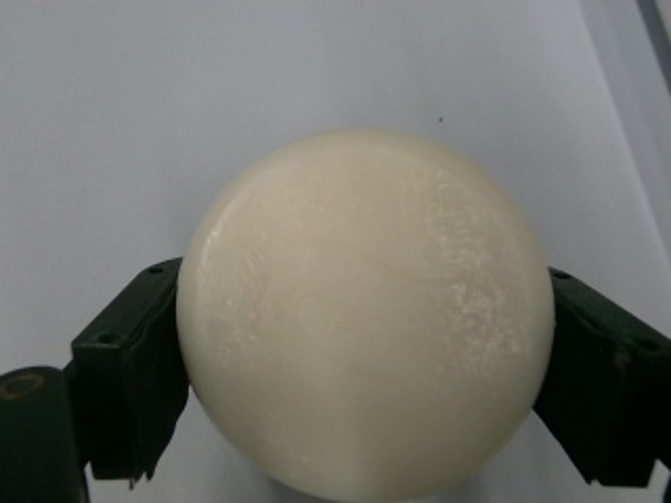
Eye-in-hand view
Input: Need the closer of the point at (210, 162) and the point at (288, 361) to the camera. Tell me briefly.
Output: The point at (288, 361), I think.
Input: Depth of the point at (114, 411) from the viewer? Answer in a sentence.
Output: The depth is 2.5 inches.
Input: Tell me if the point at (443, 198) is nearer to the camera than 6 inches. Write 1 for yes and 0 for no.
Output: 1
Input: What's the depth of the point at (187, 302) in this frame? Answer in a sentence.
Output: It's 2.9 inches away.
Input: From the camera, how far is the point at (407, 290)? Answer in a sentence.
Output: Its depth is about 2.8 inches.
